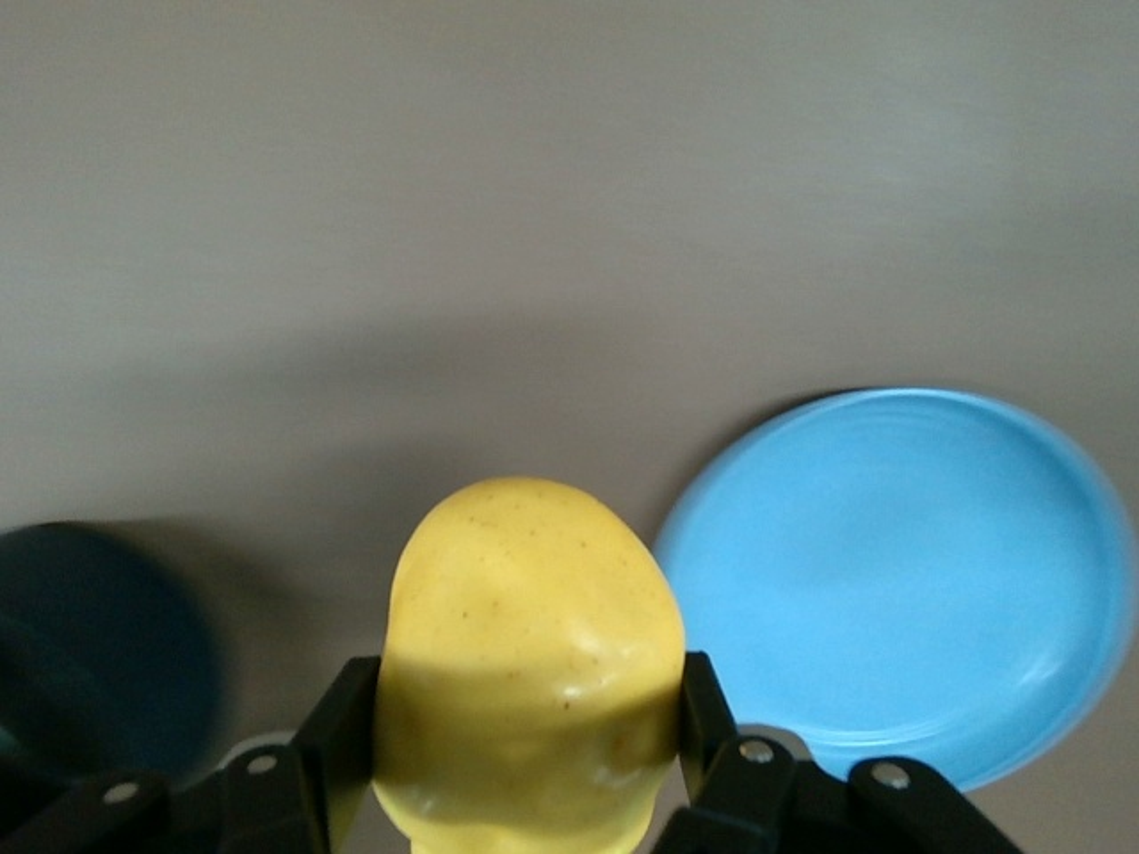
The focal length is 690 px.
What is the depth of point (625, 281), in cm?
29.0
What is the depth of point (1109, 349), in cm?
28.1
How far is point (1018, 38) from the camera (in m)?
0.257
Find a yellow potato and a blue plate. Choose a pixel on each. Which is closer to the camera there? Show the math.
Yellow potato: pixel (531, 666), depth ≈ 13.3 cm
Blue plate: pixel (899, 573), depth ≈ 30.5 cm
Compare the depths: 13.3 < 30.5
Closer: yellow potato
